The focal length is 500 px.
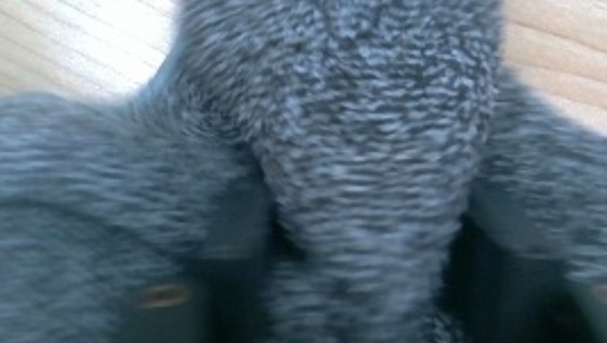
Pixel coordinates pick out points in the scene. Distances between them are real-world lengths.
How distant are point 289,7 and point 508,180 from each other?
53 mm

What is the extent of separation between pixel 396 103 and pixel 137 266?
5.7 cm

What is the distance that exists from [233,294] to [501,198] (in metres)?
0.050

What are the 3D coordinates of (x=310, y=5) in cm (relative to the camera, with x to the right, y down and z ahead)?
(0.1, -3.1, 9.3)

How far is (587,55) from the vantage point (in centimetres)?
12.4

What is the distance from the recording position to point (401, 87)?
0.088m

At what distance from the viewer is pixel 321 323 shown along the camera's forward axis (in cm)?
8.1

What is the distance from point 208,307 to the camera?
0.072 metres

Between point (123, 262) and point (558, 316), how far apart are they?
2.98 inches

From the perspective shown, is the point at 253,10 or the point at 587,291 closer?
the point at 587,291

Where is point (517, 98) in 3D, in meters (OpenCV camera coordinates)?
(0.045, -0.015, 0.103)

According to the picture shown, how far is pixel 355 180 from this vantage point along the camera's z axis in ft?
0.278

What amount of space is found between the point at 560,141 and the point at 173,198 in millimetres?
76

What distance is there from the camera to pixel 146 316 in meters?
0.066

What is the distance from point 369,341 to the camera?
0.262 feet

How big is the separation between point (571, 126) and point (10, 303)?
11.4 centimetres

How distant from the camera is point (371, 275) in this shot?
81 millimetres

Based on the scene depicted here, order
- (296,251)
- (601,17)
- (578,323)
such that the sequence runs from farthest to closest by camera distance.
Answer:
(601,17)
(296,251)
(578,323)

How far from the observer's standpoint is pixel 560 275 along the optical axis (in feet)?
0.234

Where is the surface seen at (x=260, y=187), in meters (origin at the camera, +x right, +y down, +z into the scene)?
(-0.008, 0.003, 0.092)

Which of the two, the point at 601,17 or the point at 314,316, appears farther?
the point at 601,17

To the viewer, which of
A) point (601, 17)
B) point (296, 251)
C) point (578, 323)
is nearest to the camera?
point (578, 323)
